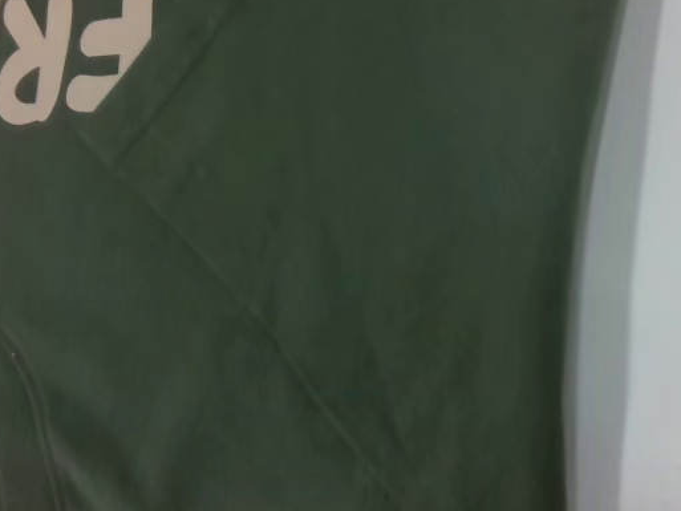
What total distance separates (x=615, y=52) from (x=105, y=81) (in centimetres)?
16.7

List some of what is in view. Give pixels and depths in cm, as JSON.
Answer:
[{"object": "collar", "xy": [4, 454], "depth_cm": 27.4}, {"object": "shirt", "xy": [351, 283], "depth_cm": 23.0}]

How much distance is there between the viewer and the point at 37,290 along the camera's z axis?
28.0 cm

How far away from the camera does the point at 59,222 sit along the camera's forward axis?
0.918ft

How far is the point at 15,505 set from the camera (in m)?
0.269

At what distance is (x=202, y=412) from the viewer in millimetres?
244

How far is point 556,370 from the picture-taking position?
19.9 cm

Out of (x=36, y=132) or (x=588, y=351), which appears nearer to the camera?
(x=588, y=351)

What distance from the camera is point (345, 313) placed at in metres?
0.229

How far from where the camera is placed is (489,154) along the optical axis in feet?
0.711

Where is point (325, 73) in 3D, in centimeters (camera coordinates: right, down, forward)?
(-0.4, -5.5, 24.3)

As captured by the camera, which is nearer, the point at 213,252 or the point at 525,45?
the point at 525,45

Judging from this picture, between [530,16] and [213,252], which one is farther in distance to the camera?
[213,252]

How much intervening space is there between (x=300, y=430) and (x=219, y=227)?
68mm

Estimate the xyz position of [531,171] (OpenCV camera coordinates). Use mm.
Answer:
(49, -22, 210)

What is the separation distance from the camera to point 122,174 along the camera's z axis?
0.888ft

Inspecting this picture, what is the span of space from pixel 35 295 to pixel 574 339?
182 millimetres

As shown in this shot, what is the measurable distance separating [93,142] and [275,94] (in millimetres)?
72
